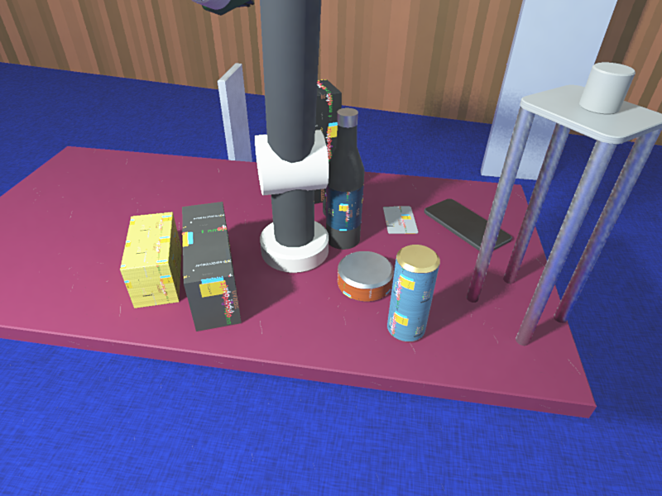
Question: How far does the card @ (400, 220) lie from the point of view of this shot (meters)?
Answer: 0.847 m

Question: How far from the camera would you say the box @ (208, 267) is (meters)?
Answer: 0.599 m

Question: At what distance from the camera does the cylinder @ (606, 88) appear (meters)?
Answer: 0.455 m

